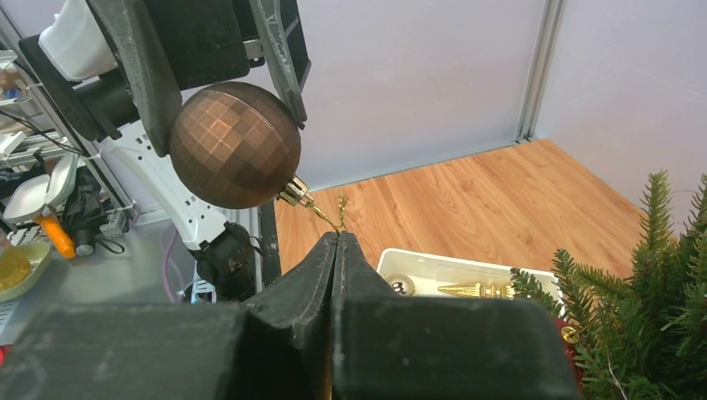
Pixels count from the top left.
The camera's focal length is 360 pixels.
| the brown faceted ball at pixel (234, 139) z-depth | 12 centimetres. |
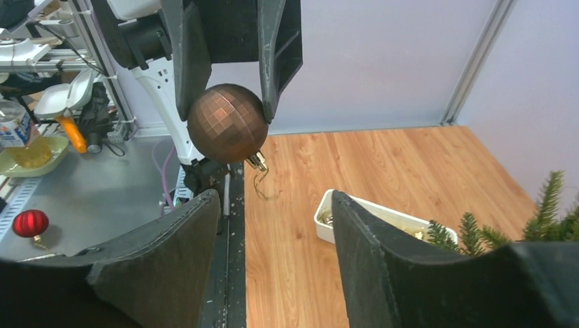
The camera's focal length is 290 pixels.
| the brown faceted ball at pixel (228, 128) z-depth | 16 centimetres. |
